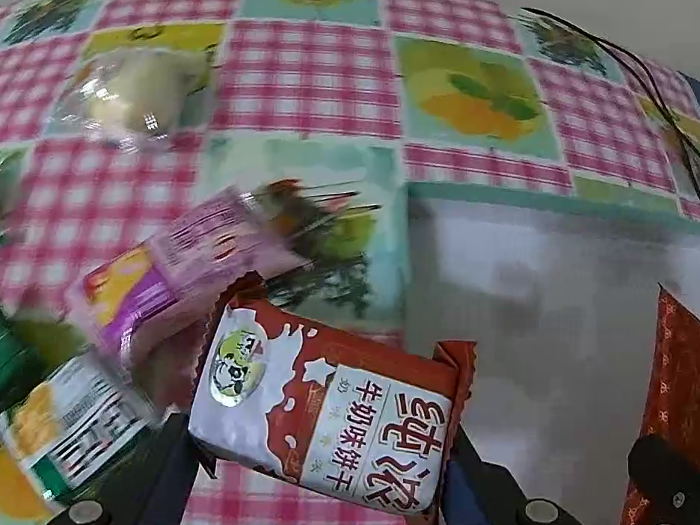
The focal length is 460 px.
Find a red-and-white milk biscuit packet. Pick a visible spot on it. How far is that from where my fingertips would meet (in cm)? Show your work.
Where the fingertips would meet: at (307, 423), depth ~ 13.1 cm
Red-and-white milk biscuit packet: at (330, 401), depth ~ 10.5 cm
Ahead = object depth - fingertip depth = 10.5 - 13.1 = -2.6 cm
Right of the fingertips ~ 0.5 cm
Down from the fingertips ~ -1.2 cm
Straight-line distance = sqrt(ahead**2 + right**2 + down**2) = sqrt((-2.6)**2 + 0.5**2 + (-1.2)**2) = 2.9 cm
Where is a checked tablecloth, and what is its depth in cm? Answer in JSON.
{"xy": [311, 61], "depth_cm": 29.8}
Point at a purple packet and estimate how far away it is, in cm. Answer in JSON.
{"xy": [176, 278], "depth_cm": 19.2}
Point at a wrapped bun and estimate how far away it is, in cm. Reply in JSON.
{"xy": [135, 99], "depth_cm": 22.7}
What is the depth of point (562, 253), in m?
0.249
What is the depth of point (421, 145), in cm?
27.6
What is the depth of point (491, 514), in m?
0.078
